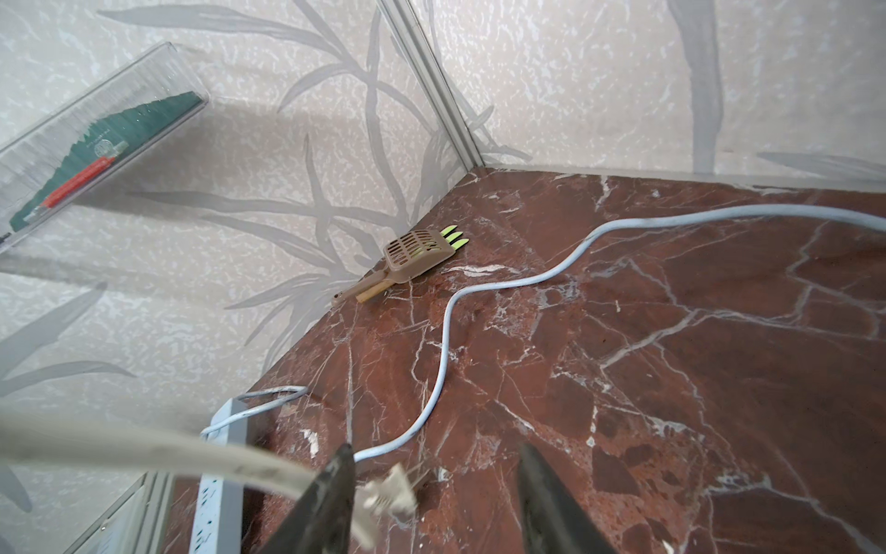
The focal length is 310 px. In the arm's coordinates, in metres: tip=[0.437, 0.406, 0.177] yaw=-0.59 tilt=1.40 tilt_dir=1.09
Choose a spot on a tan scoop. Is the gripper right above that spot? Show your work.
Tan scoop: at (413, 252)
Going straight down, the gripper lands: below the picture
Offset right in the picture ≈ -0.107 m
Offset up in the picture ≈ 0.335 m
Picture right, in the arm's axes = (cos(yaw), sin(yaw)) = (cos(-0.59), sin(-0.59)) = (0.831, -0.556)
Picture up, in the arm's axes = (-sin(yaw), cos(yaw)) = (0.556, 0.831)
Move = offset right × picture right + offset up × picture up = -0.107 × (0.831, -0.556) + 0.335 × (0.556, 0.831) = (0.097, 0.338) m
Goal = tip + move = (0.437, 0.406) + (0.097, 0.338) = (0.534, 0.744) m
Length of the move = √(0.097² + 0.338²) = 0.352 m
Lined up (within 0.02 m)? 0.352 ≥ 0.02, so no
